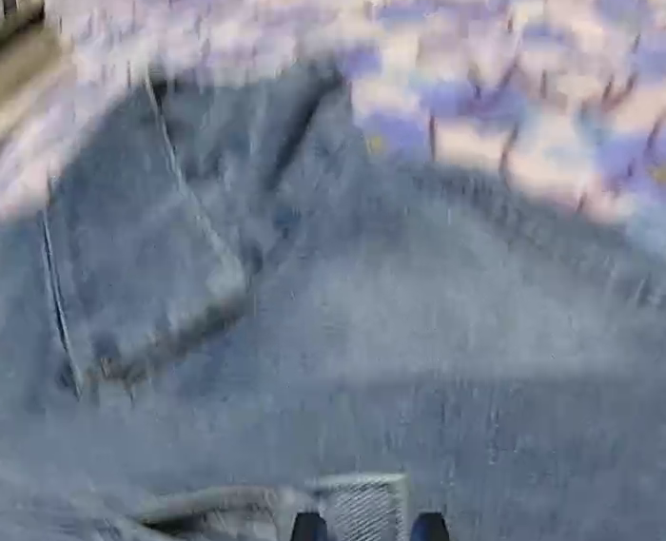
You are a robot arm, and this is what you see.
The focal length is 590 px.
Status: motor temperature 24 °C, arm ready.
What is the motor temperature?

24 °C

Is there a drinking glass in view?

No, there isn't.

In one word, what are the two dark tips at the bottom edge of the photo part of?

Gripper

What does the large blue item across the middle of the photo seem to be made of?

It seems to be made of denim.

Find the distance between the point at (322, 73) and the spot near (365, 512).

~19 centimetres

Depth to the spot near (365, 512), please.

~14 centimetres

